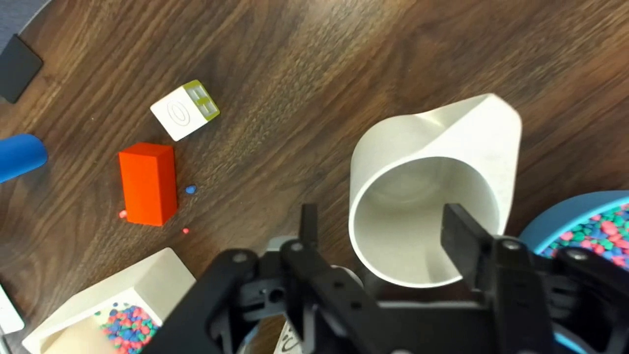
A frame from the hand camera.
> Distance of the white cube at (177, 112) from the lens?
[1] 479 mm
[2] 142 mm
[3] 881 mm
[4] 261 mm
4
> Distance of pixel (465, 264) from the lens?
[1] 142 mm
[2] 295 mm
1
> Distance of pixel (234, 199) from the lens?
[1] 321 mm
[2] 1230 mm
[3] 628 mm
1
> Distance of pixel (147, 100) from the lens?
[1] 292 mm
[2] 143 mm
1
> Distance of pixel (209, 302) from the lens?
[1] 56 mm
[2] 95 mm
2
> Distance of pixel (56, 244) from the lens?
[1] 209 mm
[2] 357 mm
2
